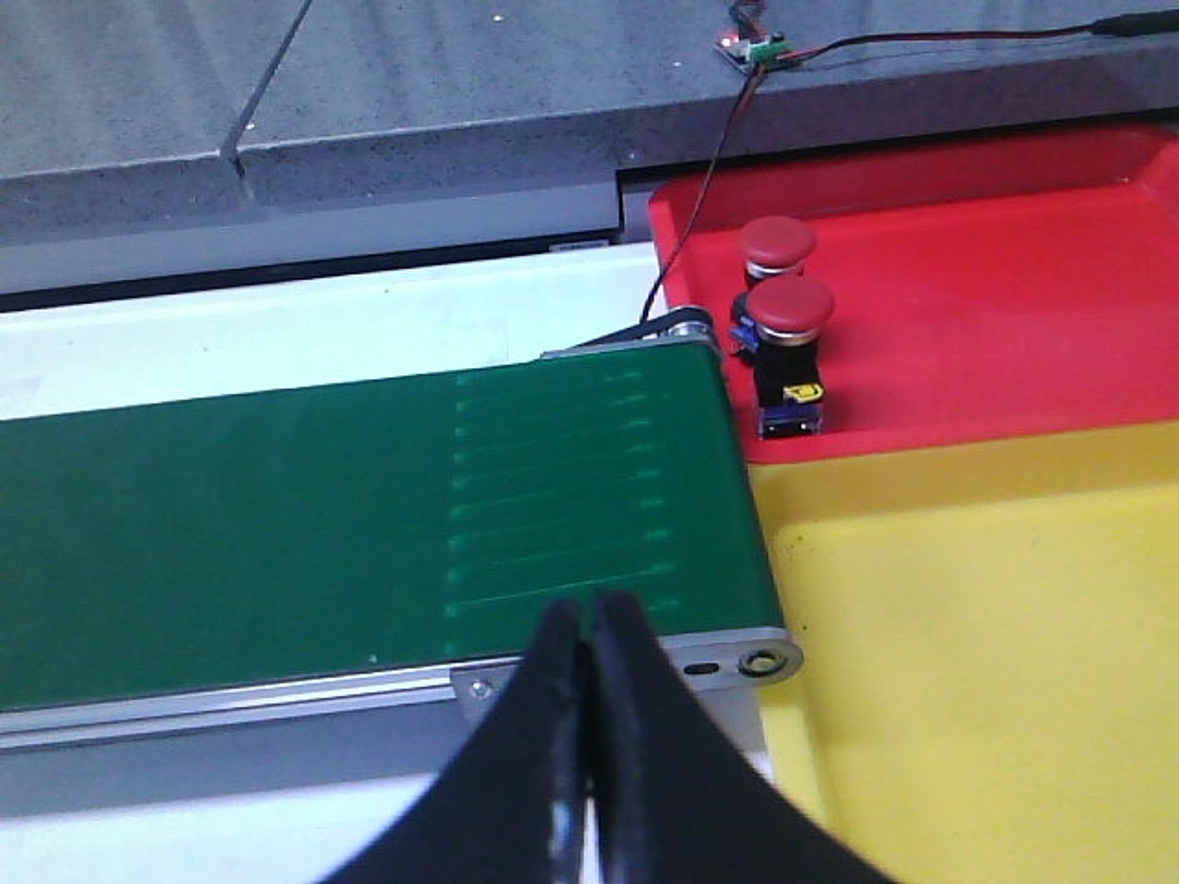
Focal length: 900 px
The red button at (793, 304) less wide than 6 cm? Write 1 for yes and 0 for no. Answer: 1
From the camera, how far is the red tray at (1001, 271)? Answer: 52.5 cm.
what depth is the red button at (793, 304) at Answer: 39.9 cm.
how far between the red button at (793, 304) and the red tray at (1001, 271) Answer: 19.7 cm.
